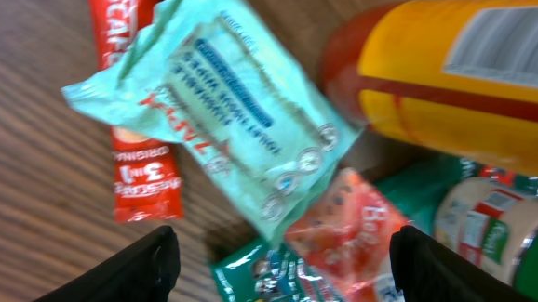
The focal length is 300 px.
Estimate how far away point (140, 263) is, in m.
0.074
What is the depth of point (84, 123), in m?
0.139
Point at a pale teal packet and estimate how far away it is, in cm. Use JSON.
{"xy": [207, 87], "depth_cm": 11.9}
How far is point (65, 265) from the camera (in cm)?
15.4
